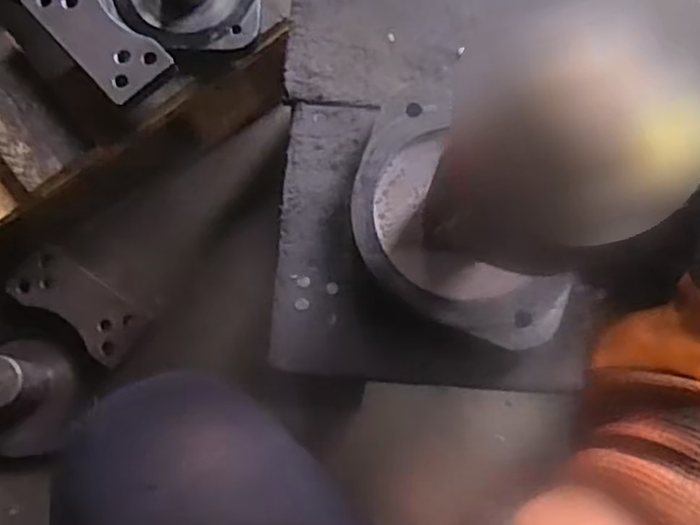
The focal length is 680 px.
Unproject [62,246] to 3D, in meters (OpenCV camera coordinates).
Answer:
(-0.293, -0.016, 0.688)

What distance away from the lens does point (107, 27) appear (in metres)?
0.592

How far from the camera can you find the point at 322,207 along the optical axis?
424 mm

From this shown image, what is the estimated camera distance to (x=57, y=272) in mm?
688

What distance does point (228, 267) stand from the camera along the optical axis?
714 millimetres

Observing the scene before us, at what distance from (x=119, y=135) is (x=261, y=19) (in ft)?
0.569

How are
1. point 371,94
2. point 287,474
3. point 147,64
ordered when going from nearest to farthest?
point 287,474, point 371,94, point 147,64

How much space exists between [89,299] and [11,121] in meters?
0.185

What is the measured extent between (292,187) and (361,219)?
0.187ft

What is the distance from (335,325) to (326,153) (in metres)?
0.111

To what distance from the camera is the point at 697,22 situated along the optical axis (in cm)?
46.1

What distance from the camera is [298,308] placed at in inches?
16.09

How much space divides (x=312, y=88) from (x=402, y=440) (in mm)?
365

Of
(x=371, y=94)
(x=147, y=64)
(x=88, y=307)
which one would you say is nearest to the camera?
(x=371, y=94)

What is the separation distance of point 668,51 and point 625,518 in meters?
0.364

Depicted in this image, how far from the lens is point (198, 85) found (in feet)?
2.092

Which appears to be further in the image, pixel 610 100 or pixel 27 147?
pixel 27 147

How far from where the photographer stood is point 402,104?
0.421 m

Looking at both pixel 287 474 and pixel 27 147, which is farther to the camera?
pixel 27 147

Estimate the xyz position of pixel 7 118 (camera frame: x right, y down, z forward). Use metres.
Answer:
(-0.317, -0.134, 0.623)

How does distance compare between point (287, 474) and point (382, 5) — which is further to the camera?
point (382, 5)

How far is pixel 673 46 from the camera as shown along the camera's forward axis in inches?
17.94

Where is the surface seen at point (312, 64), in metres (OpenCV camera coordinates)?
(-0.025, -0.131, 0.447)
